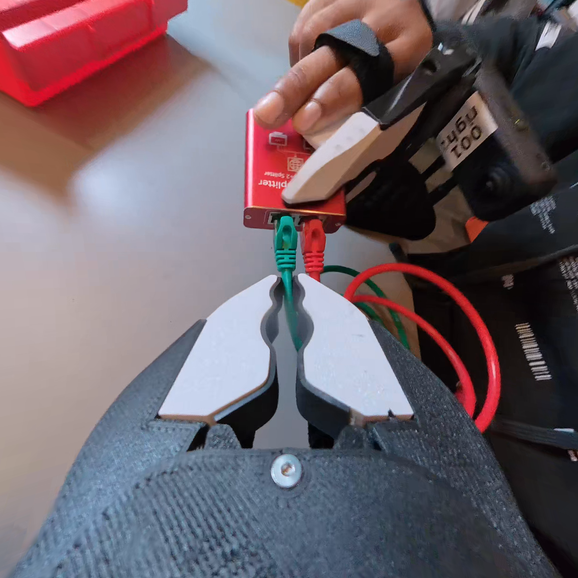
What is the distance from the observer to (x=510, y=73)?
286mm

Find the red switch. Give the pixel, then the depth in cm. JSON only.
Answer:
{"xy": [274, 175], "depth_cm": 14.0}

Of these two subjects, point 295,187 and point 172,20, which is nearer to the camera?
point 295,187

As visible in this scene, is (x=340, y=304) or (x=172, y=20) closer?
(x=340, y=304)

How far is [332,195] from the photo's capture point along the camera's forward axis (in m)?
0.14

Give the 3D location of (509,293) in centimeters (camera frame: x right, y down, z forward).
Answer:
(20.9, 0.4, 24.5)

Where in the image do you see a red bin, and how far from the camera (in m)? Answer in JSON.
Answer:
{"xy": [65, 39], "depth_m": 0.181}

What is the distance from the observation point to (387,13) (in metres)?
0.14

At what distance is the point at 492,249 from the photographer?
27.4cm

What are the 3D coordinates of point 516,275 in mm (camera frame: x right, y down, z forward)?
(216, -12, 245)

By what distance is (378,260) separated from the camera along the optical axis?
29.5cm

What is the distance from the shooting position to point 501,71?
0.28 m

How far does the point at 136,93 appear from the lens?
24.9 centimetres

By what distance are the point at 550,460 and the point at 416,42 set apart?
29.5 centimetres

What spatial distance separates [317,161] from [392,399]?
0.11 metres

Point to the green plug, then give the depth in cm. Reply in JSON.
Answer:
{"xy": [284, 236], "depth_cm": 13.8}

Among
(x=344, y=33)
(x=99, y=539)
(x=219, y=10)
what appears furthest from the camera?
(x=219, y=10)

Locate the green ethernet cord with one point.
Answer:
(289, 307)

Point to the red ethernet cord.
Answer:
(313, 244)

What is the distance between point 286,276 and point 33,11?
0.34 m

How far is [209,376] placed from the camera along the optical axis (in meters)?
0.07

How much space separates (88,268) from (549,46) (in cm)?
46.4
